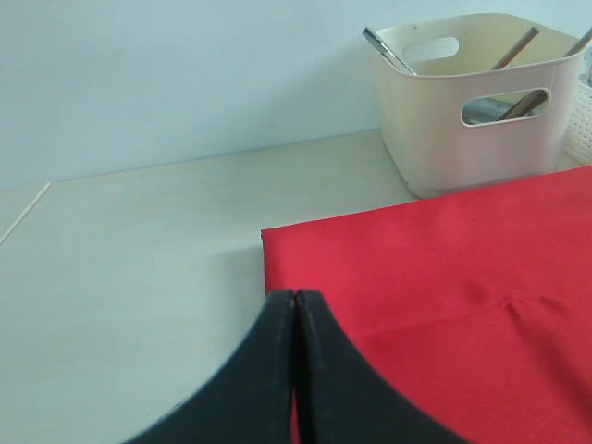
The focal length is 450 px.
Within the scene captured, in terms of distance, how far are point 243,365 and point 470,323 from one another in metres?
0.29

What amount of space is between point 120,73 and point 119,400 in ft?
1.36

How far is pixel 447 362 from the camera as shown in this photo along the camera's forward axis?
30.6 centimetres

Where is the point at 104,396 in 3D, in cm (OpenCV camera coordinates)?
(-13.6, 13.9, 32.9)

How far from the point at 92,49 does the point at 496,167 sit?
19.27 inches

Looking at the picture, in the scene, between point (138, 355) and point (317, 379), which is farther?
point (138, 355)

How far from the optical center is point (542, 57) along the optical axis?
19.38 inches

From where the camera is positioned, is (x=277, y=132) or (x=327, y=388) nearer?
(x=327, y=388)

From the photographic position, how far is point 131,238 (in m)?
0.51

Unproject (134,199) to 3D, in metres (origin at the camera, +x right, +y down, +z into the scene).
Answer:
(-0.206, -0.003, 0.588)

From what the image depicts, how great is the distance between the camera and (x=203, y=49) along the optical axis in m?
0.58

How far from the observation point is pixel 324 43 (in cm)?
59.3

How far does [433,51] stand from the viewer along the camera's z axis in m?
0.62

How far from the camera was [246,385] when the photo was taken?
7.3cm

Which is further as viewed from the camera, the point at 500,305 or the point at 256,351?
the point at 500,305

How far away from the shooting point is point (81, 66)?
1.904ft

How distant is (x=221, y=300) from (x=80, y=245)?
8.21 inches
